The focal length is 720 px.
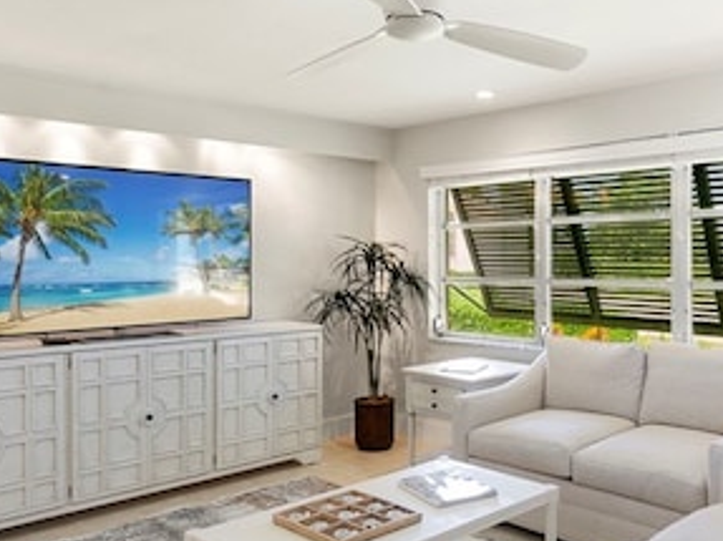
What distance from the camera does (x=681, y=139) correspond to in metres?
4.00

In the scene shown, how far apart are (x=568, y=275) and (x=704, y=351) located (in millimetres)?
1296

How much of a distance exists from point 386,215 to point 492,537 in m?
3.03

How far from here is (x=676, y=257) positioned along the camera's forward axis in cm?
413

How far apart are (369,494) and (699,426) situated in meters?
1.85

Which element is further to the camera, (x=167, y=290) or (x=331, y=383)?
(x=331, y=383)

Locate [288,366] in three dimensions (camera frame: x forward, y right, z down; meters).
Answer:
(4.87, -0.46, 0.63)

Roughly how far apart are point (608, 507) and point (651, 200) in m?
1.98

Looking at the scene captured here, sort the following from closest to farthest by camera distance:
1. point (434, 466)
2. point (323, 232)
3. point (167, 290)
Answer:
1. point (434, 466)
2. point (167, 290)
3. point (323, 232)

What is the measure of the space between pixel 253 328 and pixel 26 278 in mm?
1396

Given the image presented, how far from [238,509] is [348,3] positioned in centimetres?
276

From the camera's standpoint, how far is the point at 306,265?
559 centimetres

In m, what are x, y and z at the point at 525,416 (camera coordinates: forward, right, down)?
(4.01, 0.94, 0.82)

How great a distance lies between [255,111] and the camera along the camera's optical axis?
198 inches

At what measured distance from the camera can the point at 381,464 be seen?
4923 mm

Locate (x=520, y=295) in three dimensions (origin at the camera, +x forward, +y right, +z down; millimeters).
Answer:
(5164, 1170, 181)

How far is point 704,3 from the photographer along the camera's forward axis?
2.81 metres

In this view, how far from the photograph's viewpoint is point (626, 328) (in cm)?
453

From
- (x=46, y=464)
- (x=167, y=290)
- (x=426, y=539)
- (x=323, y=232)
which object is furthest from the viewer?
(x=323, y=232)

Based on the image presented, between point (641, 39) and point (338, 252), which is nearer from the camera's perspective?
point (641, 39)

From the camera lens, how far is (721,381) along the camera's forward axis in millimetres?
3490

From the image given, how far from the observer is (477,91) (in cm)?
444

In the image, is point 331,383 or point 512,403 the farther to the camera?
point 331,383
